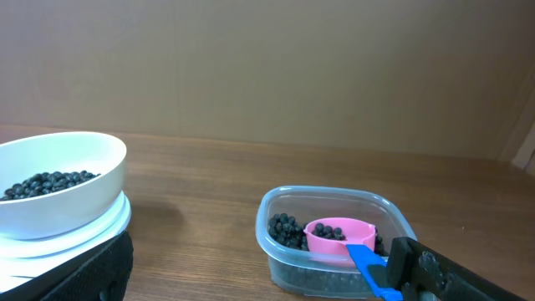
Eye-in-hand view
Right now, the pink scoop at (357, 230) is 26 cm from the gripper tips.
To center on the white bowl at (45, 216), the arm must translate left.
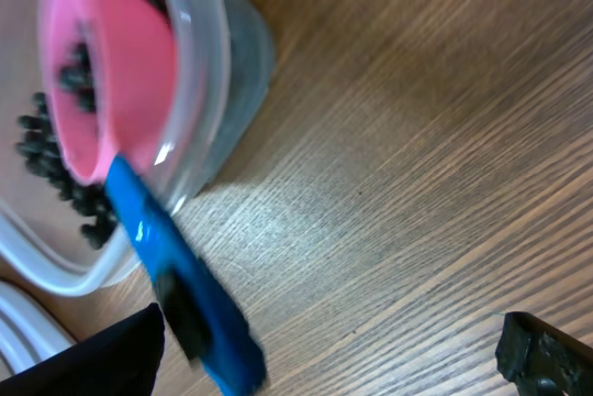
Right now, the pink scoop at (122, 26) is 12 cm from the gripper tips.
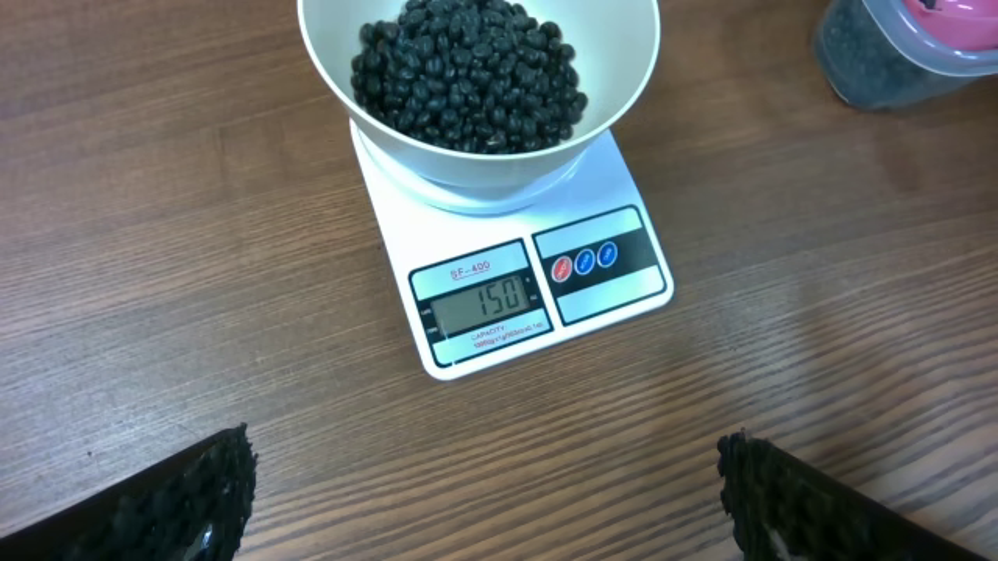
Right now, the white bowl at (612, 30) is 26 cm from the gripper tips.
